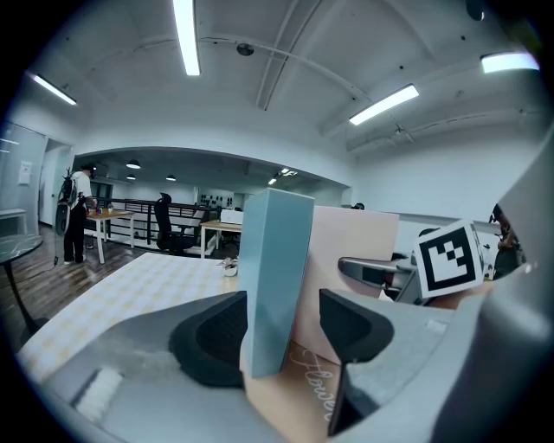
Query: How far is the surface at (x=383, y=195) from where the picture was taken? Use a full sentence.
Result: In camera coordinates, the surface at (x=383, y=195) has a depth of 2.47 m.
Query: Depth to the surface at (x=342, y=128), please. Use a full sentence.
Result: The camera is separated from the surface at (x=342, y=128) by 2.32 m.
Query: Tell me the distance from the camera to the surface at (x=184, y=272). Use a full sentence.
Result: The surface at (x=184, y=272) is at a depth of 0.47 m.
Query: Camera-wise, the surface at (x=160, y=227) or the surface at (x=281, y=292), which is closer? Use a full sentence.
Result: Comparing the surface at (x=160, y=227) with the surface at (x=281, y=292), the nearer to the camera is the surface at (x=281, y=292).
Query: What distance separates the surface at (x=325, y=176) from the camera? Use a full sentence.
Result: In camera coordinates, the surface at (x=325, y=176) has a depth of 2.99 m.
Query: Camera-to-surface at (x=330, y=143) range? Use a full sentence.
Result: The distance from the camera to the surface at (x=330, y=143) is 2.93 m.
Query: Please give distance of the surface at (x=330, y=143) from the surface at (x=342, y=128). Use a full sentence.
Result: The surface at (x=342, y=128) lies at a distance from the surface at (x=330, y=143) of about 0.62 m.
